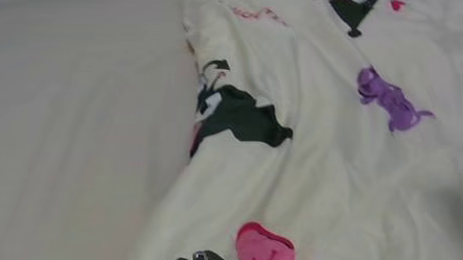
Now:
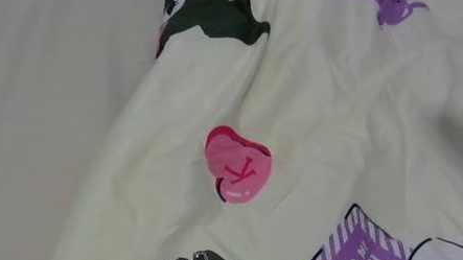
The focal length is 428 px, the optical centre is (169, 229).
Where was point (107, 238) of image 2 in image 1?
out of view
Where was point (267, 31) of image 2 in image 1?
[289, 137]
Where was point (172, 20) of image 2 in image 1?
[206, 122]
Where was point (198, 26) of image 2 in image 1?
[228, 130]
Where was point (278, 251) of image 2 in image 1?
out of view
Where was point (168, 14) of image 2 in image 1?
[201, 114]
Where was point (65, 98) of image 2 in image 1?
[106, 185]
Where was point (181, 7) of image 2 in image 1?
[213, 111]
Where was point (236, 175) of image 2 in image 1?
out of view
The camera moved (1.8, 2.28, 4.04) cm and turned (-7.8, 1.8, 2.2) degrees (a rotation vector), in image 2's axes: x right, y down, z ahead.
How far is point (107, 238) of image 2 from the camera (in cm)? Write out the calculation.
Match in image 1: out of view, so can't triangulate
Depth by eye: about 32.7 cm
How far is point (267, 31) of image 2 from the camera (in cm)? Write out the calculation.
Match in image 1: (289, 137)
Lens distortion: small
With the camera's turn undone = (289, 137) rotated by (7.8, -1.8, -2.2) degrees = (274, 70)
Disparity in y = 70 - 31 = 39 px
Pixels from centre = 70 - 229 = -159 px
Depth = (focal length * move down - pixels from centre * move ahead) / disparity = (428 * 2.28 - (-159) * 4.04) / 39 = (975.84 - (-642.36)) / 39 = 1618.2 / 39 = 41.5 cm
